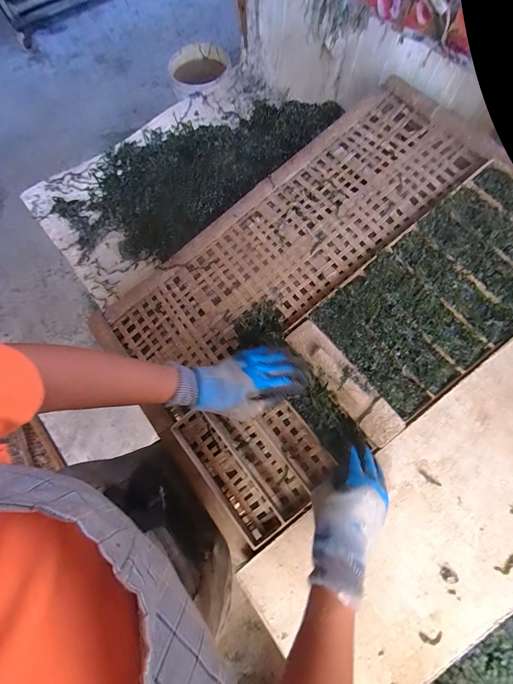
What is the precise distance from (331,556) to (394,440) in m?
0.194

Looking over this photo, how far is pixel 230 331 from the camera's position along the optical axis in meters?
0.558

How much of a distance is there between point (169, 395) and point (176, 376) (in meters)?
0.027

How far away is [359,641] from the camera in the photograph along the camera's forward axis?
414mm

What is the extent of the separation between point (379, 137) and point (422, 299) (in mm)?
353

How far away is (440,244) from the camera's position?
1.666ft

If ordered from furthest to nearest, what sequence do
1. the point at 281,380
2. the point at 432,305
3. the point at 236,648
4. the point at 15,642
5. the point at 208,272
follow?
1. the point at 236,648
2. the point at 208,272
3. the point at 432,305
4. the point at 281,380
5. the point at 15,642

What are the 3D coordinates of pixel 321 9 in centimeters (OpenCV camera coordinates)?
(15.4, -79.2, 73.3)

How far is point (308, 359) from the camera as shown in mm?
496

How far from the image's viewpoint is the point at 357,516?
0.362m

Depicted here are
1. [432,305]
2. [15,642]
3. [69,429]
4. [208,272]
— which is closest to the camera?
[15,642]

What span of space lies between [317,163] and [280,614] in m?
0.774

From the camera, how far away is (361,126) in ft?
2.054

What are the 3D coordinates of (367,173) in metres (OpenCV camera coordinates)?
(0.211, -0.321, 0.586)

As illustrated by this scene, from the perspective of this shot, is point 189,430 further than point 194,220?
No

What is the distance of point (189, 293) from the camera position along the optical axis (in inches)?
23.43

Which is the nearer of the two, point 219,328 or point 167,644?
point 167,644

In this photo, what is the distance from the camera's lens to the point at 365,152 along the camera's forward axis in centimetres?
60.4

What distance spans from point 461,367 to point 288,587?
0.412 m

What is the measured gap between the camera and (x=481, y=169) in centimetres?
52.7

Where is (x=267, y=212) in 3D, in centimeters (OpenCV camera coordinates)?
(2.1, -25.7, 61.0)

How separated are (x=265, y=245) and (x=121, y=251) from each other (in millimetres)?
372

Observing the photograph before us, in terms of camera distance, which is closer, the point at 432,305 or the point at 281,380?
the point at 281,380
